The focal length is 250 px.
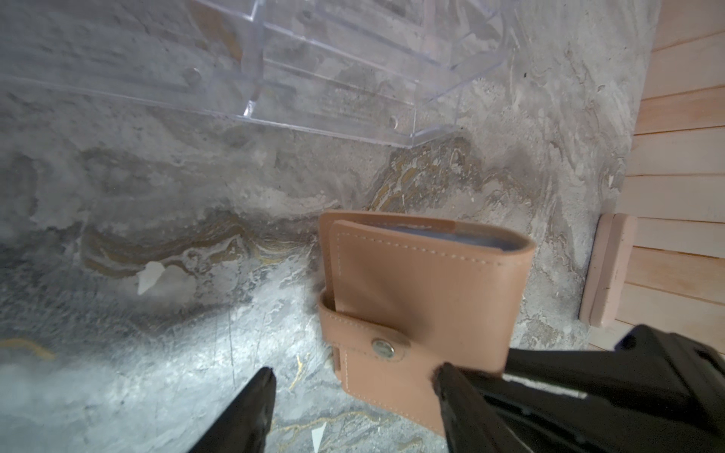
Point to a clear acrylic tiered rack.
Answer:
(333, 71)

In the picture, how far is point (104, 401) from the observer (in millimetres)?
99

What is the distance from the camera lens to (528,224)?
0.862ft

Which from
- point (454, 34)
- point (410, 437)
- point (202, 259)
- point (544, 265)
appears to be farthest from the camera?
point (544, 265)

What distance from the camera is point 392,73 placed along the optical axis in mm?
144

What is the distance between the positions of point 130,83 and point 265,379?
106 millimetres

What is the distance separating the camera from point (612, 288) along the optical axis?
0.376 m

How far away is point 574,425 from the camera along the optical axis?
8.5 centimetres

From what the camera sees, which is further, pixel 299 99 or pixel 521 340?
pixel 521 340

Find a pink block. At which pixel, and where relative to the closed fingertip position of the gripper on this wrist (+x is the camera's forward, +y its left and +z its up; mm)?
[612, 270], offset (274, -375, 1)

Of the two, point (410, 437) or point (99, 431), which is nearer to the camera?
point (99, 431)

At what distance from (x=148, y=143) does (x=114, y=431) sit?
0.108 m

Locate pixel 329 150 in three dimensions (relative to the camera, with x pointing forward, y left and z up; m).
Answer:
(0.132, 0.013, 0.040)

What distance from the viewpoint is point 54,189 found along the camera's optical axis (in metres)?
0.083

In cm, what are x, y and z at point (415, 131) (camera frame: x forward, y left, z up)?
(16.0, -3.8, 6.0)

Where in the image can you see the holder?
[424,298]

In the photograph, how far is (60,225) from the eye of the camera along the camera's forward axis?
0.085 m

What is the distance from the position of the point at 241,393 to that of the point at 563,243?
387 millimetres

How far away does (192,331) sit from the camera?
11.1 centimetres
